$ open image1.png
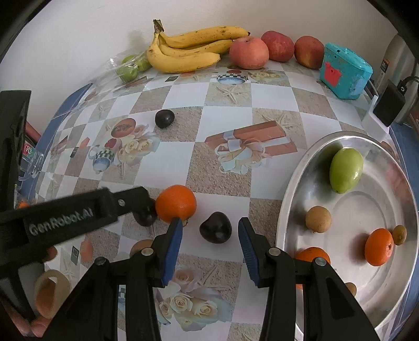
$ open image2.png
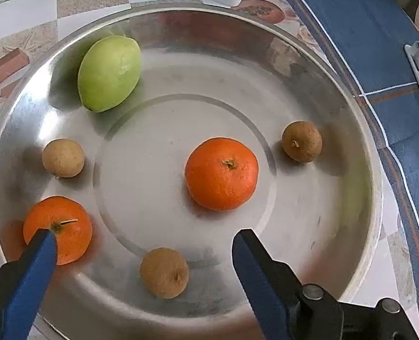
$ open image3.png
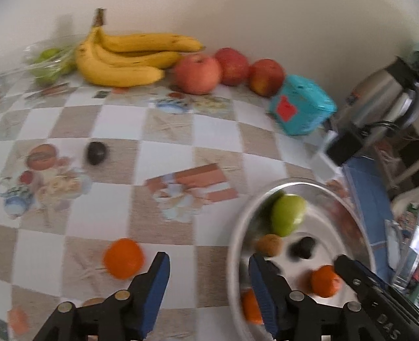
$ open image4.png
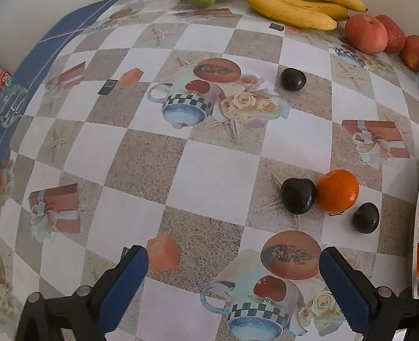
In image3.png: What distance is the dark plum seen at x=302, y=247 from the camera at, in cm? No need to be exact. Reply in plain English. 20 centimetres, roughly.
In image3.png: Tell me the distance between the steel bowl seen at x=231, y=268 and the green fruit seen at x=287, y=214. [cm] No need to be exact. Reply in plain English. ~9 centimetres
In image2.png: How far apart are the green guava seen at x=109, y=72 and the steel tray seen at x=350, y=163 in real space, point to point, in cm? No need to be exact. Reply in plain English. About 16 centimetres.
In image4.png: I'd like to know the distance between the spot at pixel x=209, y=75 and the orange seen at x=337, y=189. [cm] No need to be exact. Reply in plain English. They're about 17 centimetres apart.
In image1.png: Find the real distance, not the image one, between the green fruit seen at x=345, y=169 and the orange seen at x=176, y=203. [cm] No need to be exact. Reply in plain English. It's about 16 centimetres.
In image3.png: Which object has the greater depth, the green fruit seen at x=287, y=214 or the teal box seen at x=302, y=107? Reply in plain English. The teal box, by depth.
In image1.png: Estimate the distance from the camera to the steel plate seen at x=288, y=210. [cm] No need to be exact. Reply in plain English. Maybe 11 centimetres.
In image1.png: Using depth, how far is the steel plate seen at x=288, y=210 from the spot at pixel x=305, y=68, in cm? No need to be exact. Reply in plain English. My estimate is 31 centimetres.
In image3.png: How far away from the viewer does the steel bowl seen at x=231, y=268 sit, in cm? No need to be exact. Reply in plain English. The camera is 15 centimetres from the steel bowl seen at x=231, y=268.
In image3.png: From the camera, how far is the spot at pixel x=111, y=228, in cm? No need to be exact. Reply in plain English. Estimated at 17 centimetres.
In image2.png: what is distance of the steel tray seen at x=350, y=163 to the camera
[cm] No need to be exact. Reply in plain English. Maybe 17 centimetres.
